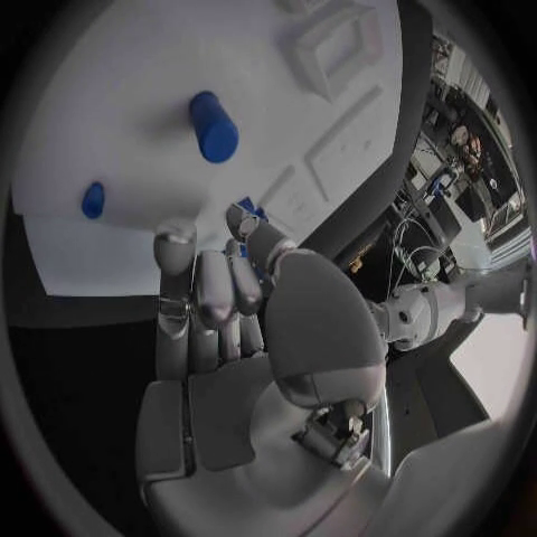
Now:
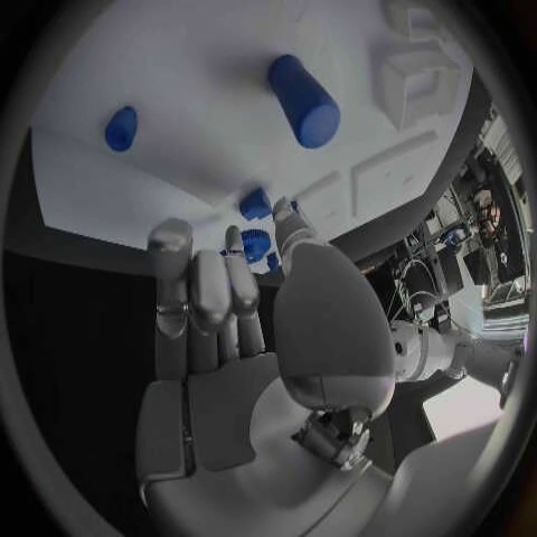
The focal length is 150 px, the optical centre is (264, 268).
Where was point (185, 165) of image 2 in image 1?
[150, 211]
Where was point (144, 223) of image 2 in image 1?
[132, 270]
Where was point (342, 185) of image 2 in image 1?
[301, 175]
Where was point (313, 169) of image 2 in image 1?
[266, 172]
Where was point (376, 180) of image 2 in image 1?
[334, 158]
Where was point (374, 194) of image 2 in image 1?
[338, 172]
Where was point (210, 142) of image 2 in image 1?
[165, 186]
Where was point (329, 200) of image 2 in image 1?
[293, 195]
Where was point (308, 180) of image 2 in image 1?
[265, 184]
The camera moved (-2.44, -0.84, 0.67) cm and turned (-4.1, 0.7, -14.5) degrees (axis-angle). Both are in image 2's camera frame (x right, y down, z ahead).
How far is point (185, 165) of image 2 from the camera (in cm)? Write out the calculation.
Same point in image 1: (150, 211)
Lens distortion: too large to triangulate
Estimated depth ≈ 8.1 cm
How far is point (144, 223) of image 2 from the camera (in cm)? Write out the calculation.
Same point in image 1: (132, 270)
Lens distortion: too large to triangulate
Estimated depth ≈ 11.9 cm
